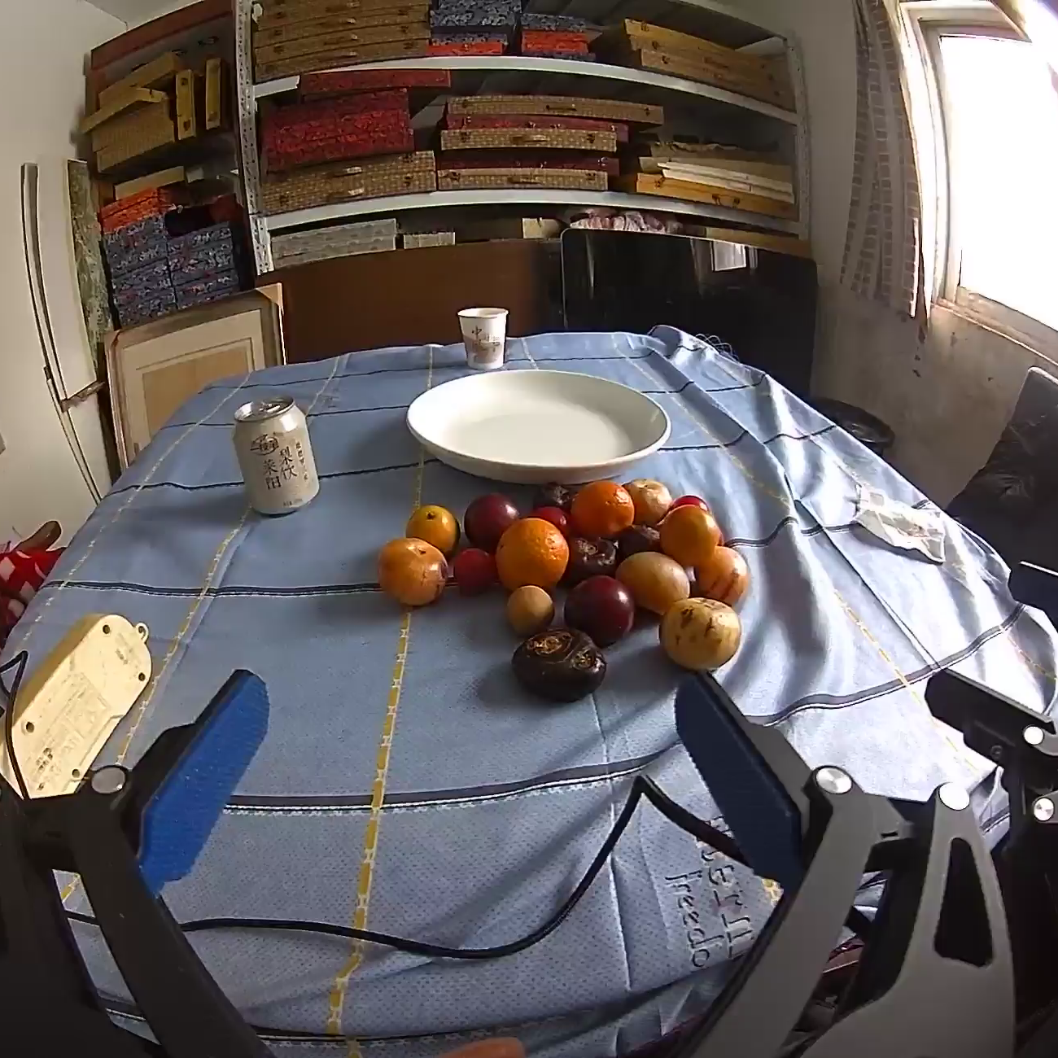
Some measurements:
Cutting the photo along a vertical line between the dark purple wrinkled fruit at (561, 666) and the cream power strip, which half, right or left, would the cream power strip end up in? left
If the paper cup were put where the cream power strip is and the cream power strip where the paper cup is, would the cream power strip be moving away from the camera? yes
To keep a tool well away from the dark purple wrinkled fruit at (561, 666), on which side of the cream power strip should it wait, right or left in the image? left
